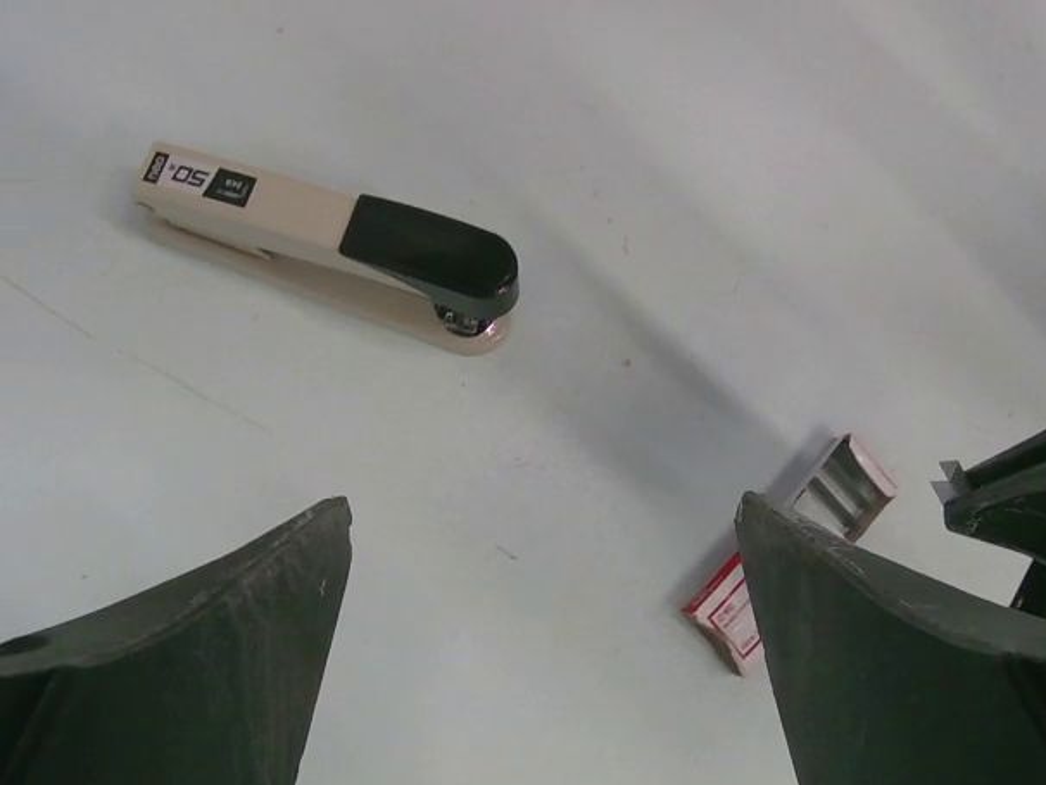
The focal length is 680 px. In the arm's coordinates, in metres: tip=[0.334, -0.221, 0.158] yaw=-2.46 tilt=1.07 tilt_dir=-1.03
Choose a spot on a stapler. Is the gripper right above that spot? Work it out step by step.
Stapler: at (328, 247)
Where the gripper would land: (470, 518)
Gap right in the picture ~ -0.057 m
Gap up in the picture ~ 0.094 m
Picture right, in the arm's axes = (cos(yaw), sin(yaw)) = (cos(-2.46), sin(-2.46)) = (-0.777, -0.630)
Picture up, in the arm's axes = (-sin(yaw), cos(yaw)) = (0.630, -0.777)
Move = gap right * picture right + gap up * picture up = -0.057 * (-0.777, -0.630) + 0.094 * (0.630, -0.777) = (0.104, -0.037) m
Target = tip + move = (0.334, -0.221) + (0.104, -0.037) = (0.438, -0.258) m
Length of the move = sqrt(0.104**2 + (-0.037)**2) = 0.110 m
Lined up (within 0.02 m)? 0.110 >= 0.02, so no
